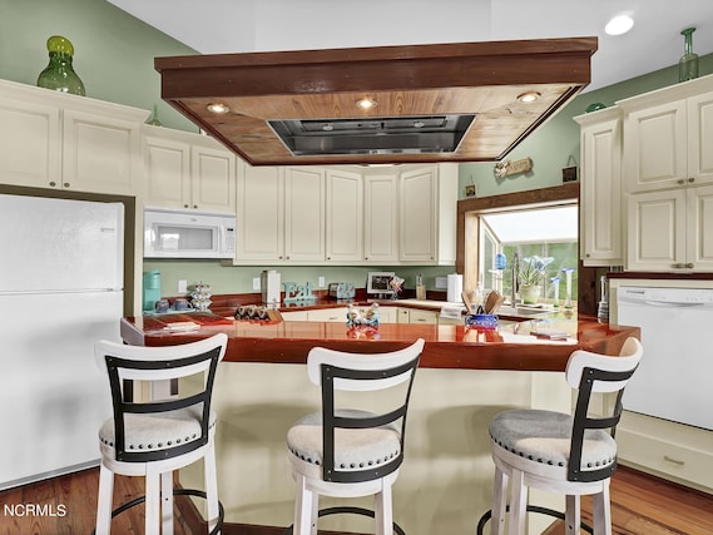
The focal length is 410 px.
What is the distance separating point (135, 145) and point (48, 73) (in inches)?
26.9

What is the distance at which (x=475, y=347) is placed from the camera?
169cm

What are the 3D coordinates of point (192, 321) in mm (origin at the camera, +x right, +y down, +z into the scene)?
(-909, 298, 2271)

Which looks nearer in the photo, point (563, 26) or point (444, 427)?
point (444, 427)

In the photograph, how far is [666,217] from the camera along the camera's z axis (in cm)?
276

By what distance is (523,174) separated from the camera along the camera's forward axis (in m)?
4.10

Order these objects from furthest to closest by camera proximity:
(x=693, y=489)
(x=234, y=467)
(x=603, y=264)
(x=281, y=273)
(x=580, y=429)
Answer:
(x=281, y=273) > (x=603, y=264) > (x=693, y=489) > (x=234, y=467) > (x=580, y=429)

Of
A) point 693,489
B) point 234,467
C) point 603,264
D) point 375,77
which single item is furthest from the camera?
point 603,264

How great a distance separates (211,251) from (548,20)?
309 centimetres

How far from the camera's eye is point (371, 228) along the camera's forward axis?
477cm

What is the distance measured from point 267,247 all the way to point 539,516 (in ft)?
10.1

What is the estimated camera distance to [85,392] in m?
2.69

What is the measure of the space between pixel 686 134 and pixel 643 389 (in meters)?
1.70

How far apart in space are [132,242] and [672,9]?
3.96 metres

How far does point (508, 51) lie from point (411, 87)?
376mm

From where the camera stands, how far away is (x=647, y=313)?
110 inches

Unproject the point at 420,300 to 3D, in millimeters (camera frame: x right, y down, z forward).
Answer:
(744, 380, 4805)

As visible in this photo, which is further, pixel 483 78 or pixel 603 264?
pixel 603 264

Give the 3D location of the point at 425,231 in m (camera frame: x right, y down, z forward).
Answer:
(0.76, -0.40, 4.56)

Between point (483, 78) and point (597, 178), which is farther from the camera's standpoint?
point (597, 178)

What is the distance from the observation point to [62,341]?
2.61 m

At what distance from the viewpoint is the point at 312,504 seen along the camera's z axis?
152cm

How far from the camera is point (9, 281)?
2.44m
